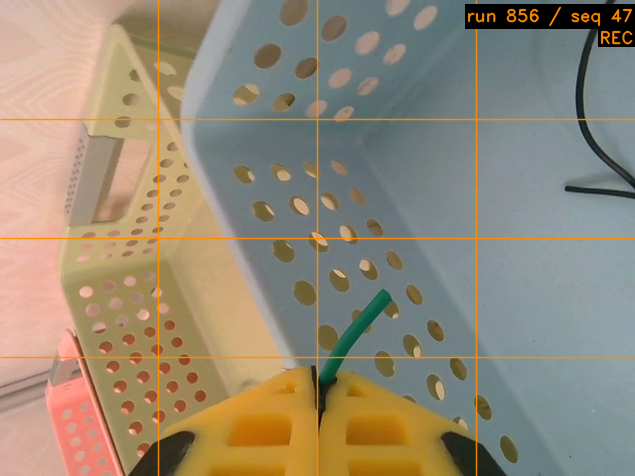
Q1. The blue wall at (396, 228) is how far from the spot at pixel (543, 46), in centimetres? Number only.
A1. 7.6

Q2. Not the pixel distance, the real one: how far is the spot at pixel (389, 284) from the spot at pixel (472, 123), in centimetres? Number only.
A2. 6.4

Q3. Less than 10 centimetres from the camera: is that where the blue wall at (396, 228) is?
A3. No.

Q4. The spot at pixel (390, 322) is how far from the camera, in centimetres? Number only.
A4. 12.9

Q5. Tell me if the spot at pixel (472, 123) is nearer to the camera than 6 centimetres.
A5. No.

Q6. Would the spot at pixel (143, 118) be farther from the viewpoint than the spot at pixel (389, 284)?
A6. Yes.

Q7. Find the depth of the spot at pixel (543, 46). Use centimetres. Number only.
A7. 11.8

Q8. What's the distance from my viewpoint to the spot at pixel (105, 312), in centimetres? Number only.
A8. 28.4

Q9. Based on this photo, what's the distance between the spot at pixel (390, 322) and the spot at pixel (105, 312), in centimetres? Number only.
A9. 23.8

